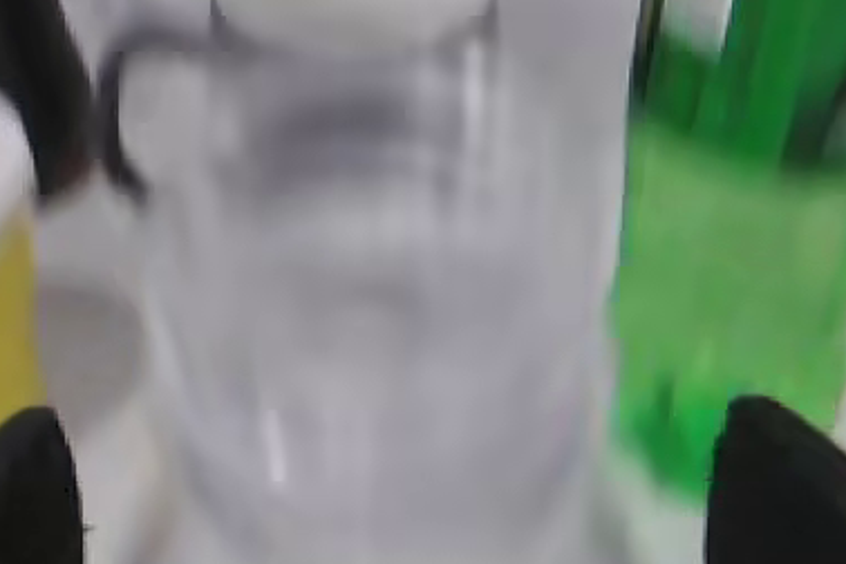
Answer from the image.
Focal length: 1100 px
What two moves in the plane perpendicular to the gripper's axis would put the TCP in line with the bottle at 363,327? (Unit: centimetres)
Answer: left: 0.7 cm / down: 7.1 cm
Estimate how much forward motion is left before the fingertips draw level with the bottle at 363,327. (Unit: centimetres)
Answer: ~17.3 cm
